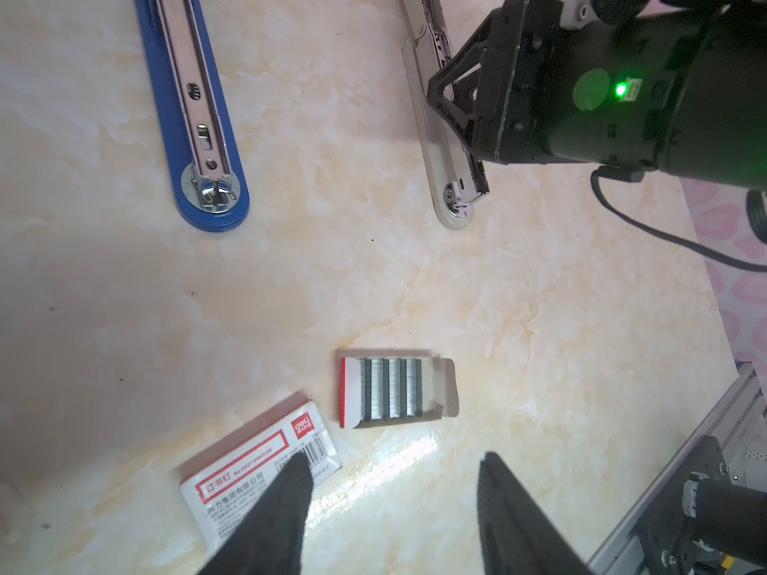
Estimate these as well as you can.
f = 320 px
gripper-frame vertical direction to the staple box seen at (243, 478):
down
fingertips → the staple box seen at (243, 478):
10.4 cm
